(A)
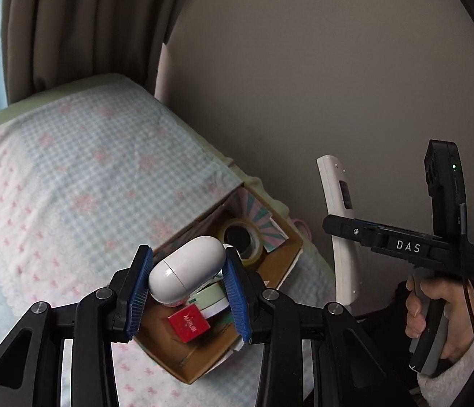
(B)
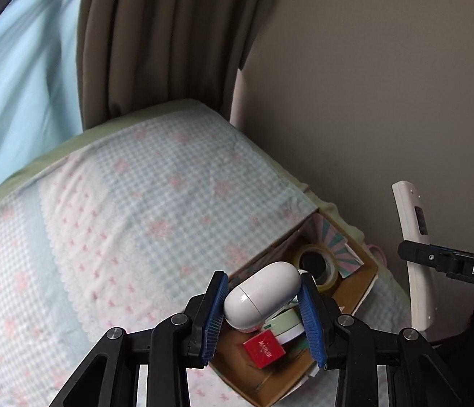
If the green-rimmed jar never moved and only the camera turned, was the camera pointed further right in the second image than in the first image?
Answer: No
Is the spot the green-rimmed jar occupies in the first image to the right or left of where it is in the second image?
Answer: Left
